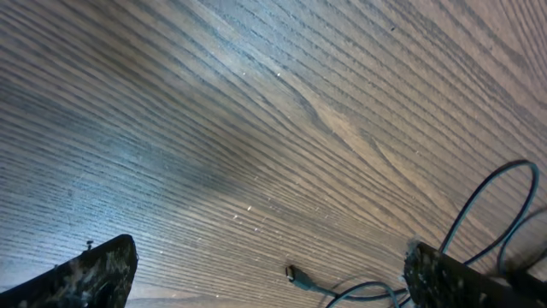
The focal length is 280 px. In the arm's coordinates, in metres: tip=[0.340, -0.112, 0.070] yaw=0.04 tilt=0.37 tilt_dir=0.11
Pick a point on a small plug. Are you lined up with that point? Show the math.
Small plug: at (297, 276)
Spot straight below the gripper: (223, 158)
Offset right in the picture ≈ 0.053 m
Offset up in the picture ≈ -0.116 m
Picture right, in the arm's axes = (cos(yaw), sin(yaw)) = (cos(0.04), sin(0.04)) = (0.999, 0.040)
Picture up, in the arm's axes = (-sin(yaw), cos(yaw)) = (-0.040, 0.999)
Move = offset right * picture right + offset up * picture up = 0.053 * (0.999, 0.040) + (-0.116) * (-0.040, 0.999) = (0.058, -0.114) m
Goal = tip + move = (0.340, -0.112) + (0.058, -0.114) = (0.398, -0.226) m
Distance to move = sqrt(0.058^2 + (-0.114)^2) = 0.128 m
Lined up (within 0.02 m)? 0.128 >= 0.02, so no
